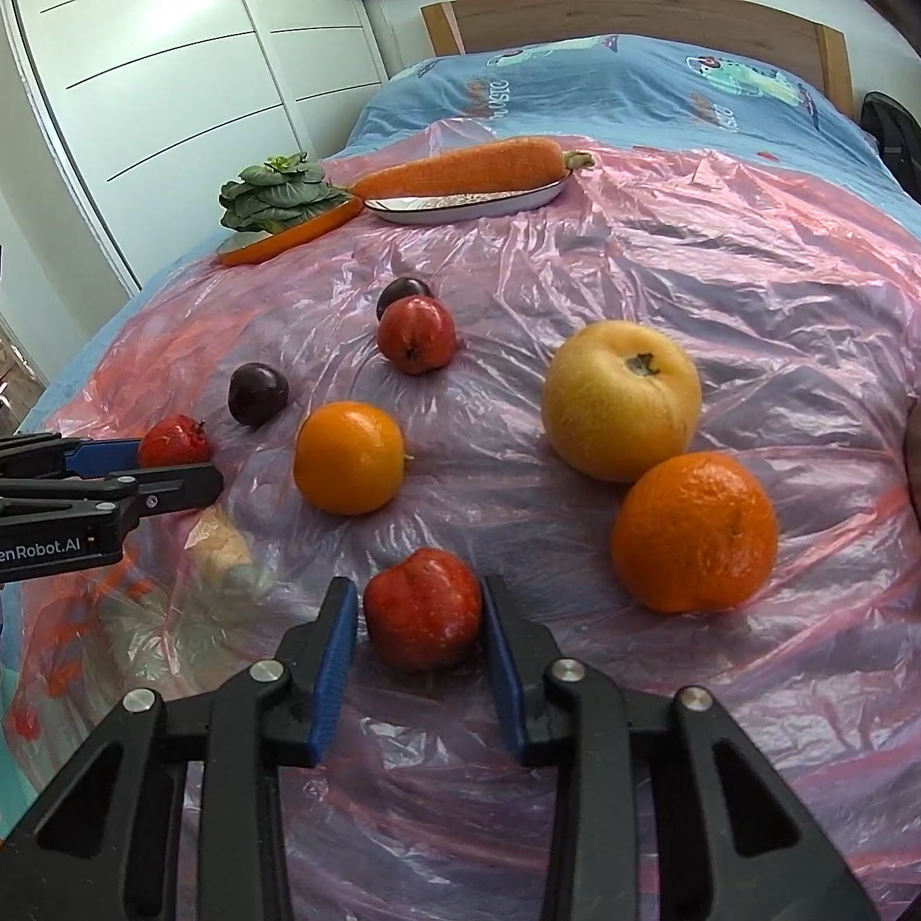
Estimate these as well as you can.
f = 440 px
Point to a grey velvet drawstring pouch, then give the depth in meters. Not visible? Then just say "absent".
absent
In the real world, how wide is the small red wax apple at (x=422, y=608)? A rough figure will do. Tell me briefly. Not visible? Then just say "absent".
Roughly 0.03 m.
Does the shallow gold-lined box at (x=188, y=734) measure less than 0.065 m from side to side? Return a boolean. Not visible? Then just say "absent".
absent
